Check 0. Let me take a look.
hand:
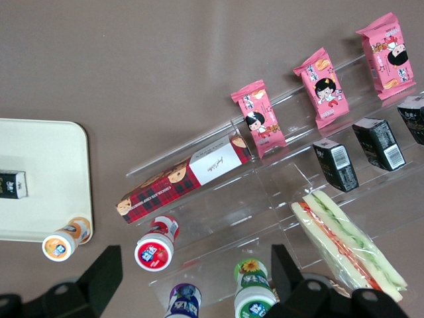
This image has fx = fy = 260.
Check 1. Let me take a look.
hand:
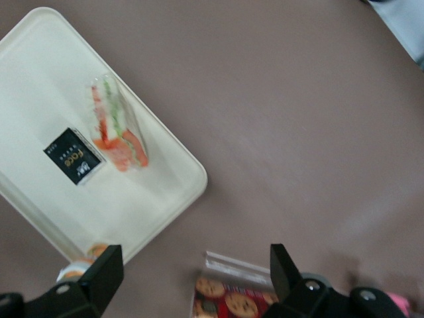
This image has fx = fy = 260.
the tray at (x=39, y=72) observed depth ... 0.399 meters.
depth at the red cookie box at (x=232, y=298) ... 0.370 meters.
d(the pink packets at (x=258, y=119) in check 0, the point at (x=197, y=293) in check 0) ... 0.295 meters.
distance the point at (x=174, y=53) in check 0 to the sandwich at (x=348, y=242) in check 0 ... 0.414 meters.
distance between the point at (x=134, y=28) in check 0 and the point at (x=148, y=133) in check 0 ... 0.193 meters.
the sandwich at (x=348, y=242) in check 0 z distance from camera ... 0.310 meters.
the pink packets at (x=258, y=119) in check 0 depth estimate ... 0.428 meters.
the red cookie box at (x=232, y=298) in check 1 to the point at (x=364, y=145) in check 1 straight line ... 0.319 meters.
